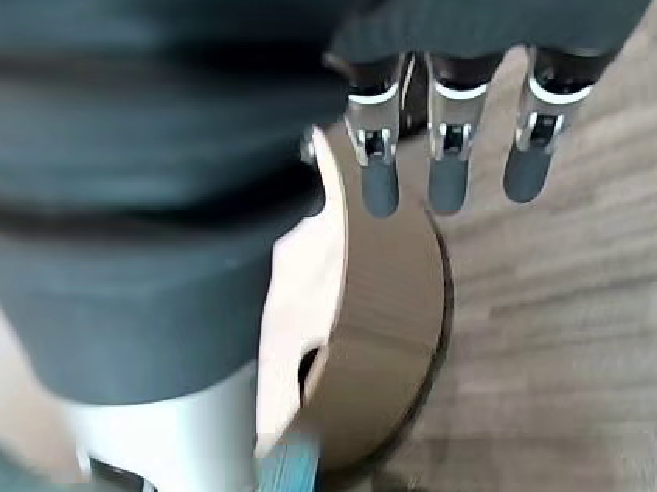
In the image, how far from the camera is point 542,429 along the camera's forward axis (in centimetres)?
63.0

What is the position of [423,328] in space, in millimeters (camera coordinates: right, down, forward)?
(146, 127, 737)

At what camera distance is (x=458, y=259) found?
79.8cm

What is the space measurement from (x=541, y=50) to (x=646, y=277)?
0.625m

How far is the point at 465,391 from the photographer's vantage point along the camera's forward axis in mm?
717

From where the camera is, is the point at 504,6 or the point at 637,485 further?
the point at 637,485

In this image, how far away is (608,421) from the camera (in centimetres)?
58.6

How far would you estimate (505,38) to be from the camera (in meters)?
0.083

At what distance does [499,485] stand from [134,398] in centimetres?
71.2

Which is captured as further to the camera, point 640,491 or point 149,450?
point 640,491

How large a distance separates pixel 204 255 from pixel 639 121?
79.2cm

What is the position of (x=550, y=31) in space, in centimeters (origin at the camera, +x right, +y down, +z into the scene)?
(3.6, -3.4, 8.3)

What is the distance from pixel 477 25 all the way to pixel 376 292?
1.926 ft

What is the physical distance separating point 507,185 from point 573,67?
0.246 ft

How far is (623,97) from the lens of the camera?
713 millimetres

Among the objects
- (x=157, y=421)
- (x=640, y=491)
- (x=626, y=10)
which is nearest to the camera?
(x=157, y=421)

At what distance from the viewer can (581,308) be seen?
65.1cm

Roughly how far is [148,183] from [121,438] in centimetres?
3.2

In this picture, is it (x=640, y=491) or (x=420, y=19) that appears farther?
(x=640, y=491)

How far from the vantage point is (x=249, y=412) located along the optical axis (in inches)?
2.76

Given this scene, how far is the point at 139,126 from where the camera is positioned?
4.7cm

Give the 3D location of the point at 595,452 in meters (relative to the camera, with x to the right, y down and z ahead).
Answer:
(0.339, 0.261, 0.582)

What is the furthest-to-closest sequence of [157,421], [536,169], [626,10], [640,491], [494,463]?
[494,463] → [640,491] → [536,169] → [626,10] → [157,421]
